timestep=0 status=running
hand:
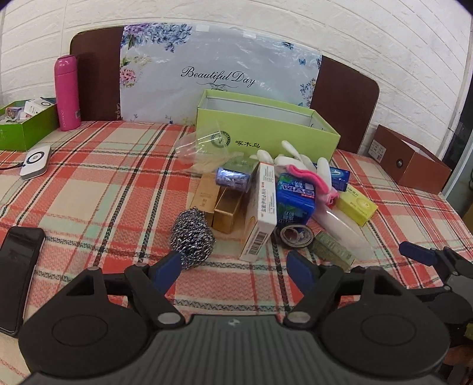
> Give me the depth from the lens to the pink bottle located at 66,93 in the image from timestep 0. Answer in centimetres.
Approx. 37.2 cm
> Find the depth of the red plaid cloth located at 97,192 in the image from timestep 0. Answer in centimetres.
Approx. 27.9 cm
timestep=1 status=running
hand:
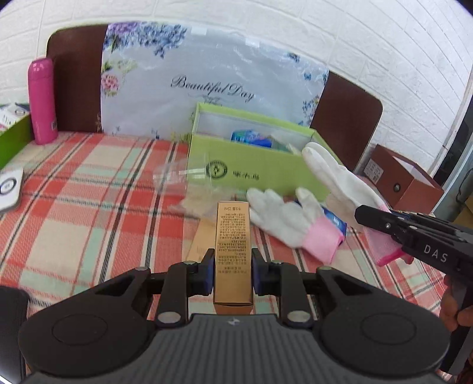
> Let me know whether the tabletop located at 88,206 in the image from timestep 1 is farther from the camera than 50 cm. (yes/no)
No
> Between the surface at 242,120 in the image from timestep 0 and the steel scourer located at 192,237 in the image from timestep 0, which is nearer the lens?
The steel scourer located at 192,237 in the image from timestep 0
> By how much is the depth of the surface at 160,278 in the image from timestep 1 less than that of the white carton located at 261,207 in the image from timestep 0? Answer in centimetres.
12.3 cm
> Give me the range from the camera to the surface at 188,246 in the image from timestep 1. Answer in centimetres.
Approx. 27.0 cm
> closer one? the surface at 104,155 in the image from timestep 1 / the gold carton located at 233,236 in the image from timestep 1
The gold carton located at 233,236 in the image from timestep 1
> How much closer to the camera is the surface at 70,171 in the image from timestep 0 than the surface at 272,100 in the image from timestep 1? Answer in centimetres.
14.0 cm
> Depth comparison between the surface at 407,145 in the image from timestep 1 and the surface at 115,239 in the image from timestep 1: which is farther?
The surface at 407,145 in the image from timestep 1
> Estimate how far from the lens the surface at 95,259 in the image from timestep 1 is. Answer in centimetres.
Approx. 21.5 cm
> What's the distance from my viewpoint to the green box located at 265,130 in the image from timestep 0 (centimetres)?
Approx. 37.8 cm
